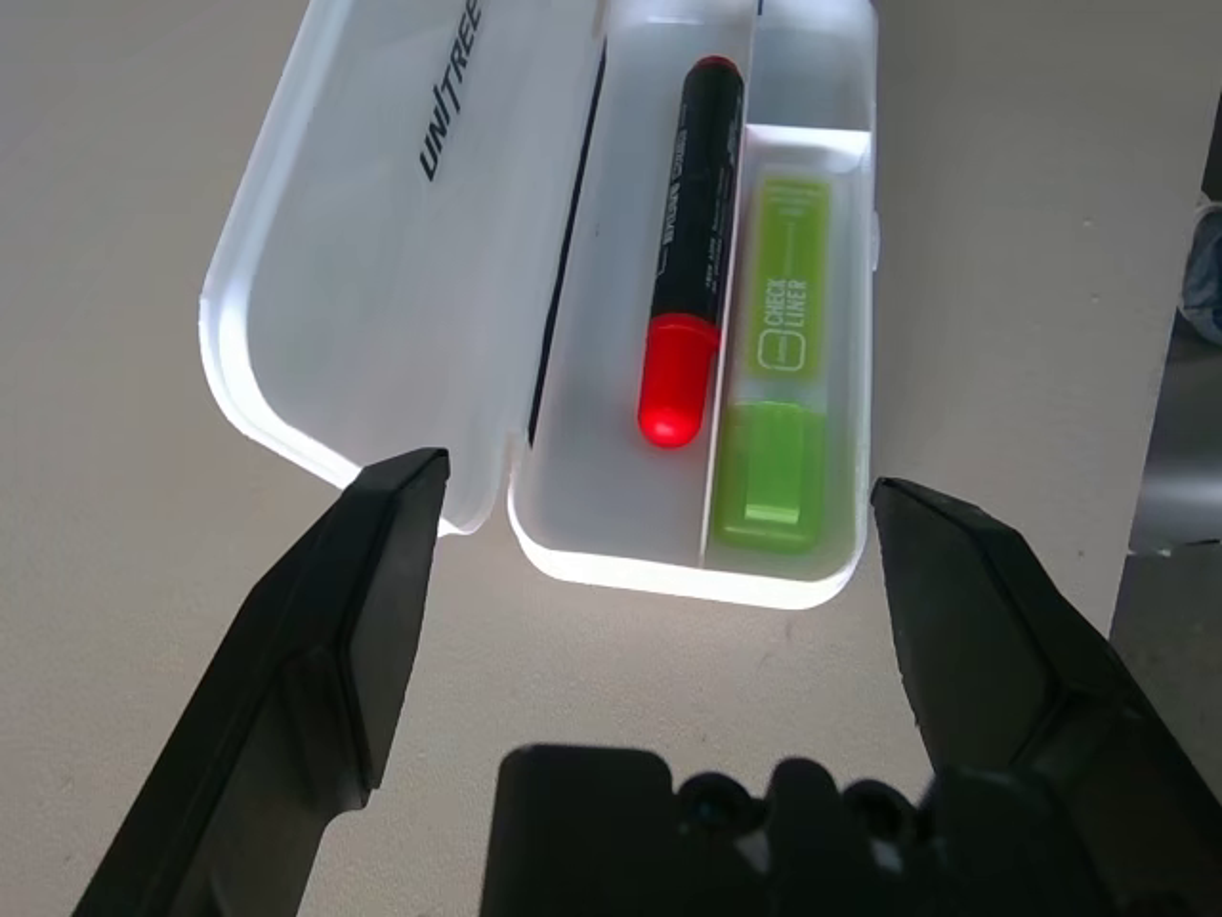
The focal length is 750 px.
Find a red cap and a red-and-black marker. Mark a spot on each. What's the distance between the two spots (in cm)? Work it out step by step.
Red cap: pixel (680, 344), depth ~ 18.9 cm
Red-and-black marker: pixel (694, 256), depth ~ 19.6 cm
Difference in the image plane ~ 2.5 cm
Depth difference = 19.6 - 18.9 = 0.7 cm
Total distance = sqrt(difference in the image plane**2 + depth difference**2) = sqrt(2.5**2 + 0.7**2) = 2.6 cm
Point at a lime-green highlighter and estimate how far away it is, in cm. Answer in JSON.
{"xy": [770, 476], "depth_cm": 17.9}
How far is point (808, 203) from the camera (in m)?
0.208
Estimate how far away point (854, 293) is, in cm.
20.1
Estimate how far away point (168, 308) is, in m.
0.231
